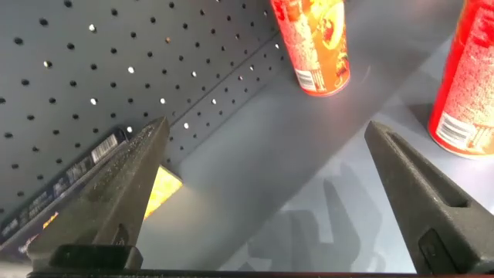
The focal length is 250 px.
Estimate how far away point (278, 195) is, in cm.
27.4
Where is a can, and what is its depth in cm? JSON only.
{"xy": [311, 18], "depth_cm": 24.5}
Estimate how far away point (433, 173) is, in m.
0.09
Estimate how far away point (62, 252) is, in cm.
6.1
